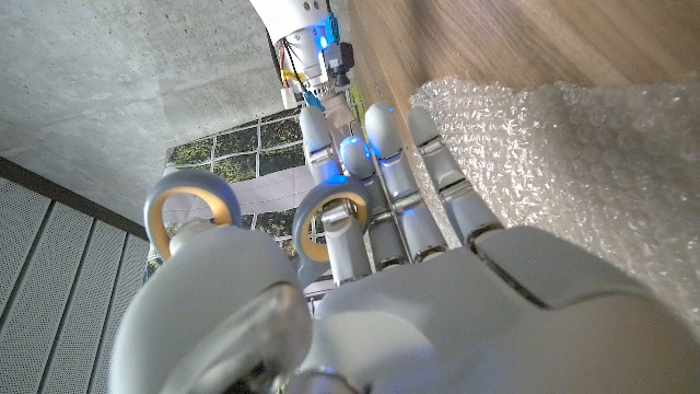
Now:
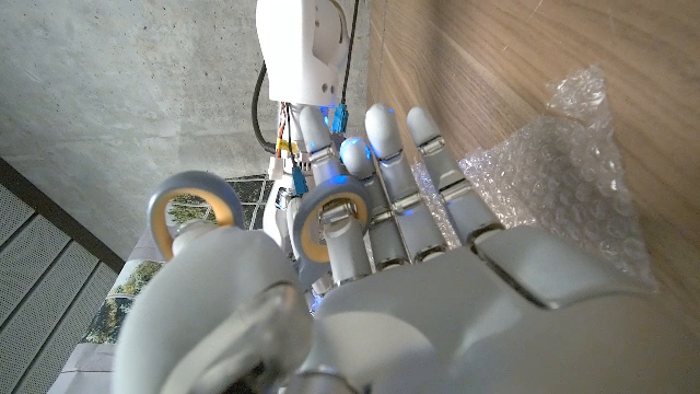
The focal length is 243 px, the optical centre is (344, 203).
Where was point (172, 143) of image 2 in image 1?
[155, 105]
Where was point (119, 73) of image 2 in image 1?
[74, 36]
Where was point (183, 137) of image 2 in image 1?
[164, 96]
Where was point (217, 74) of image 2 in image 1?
[178, 14]
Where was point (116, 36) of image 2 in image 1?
out of view
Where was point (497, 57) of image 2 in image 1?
out of view
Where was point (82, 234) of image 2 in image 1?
[102, 212]
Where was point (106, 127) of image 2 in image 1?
[84, 101]
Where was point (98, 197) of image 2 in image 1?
[104, 175]
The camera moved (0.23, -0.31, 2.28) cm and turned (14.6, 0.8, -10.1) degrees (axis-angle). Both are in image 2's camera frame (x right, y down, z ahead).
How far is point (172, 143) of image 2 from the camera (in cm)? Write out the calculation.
Match in image 1: (155, 105)
Lens distortion: small, but non-square pixels can throw off triangulation
Estimated depth ≈ 103.6 cm
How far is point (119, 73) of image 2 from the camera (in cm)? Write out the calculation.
Match in image 1: (74, 36)
Lens distortion: small, but non-square pixels can throw off triangulation
Estimated depth ≈ 84.2 cm
